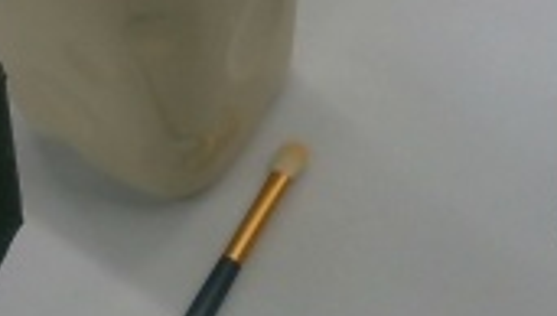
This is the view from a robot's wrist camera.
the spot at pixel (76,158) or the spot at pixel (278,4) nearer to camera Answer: the spot at pixel (278,4)
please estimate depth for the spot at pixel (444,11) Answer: 290mm
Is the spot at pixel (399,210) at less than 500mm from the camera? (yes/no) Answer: yes
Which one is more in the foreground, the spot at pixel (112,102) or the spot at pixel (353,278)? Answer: the spot at pixel (112,102)
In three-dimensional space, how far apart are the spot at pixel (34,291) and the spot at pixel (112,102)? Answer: 74mm
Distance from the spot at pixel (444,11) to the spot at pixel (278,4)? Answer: 107mm
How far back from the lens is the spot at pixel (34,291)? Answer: 224mm
